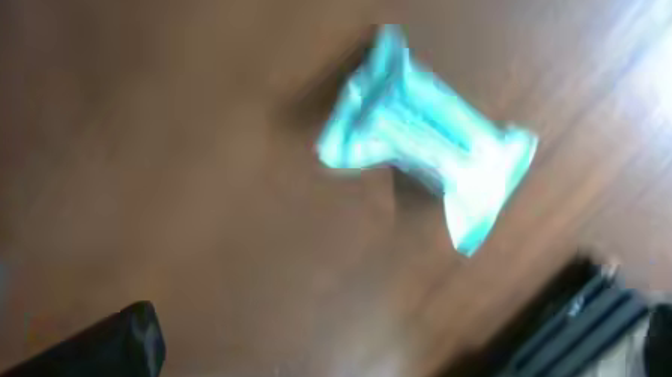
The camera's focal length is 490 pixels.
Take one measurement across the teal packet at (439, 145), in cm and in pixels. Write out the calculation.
Actual size ≈ 12.6 cm
Endpoints: (345, 84), (512, 192)
Apparent size = √((512 - 345)² + (192 - 84)²) = 199 px
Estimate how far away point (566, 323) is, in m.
0.35
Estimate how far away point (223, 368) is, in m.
0.38
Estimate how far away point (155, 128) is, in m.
0.32
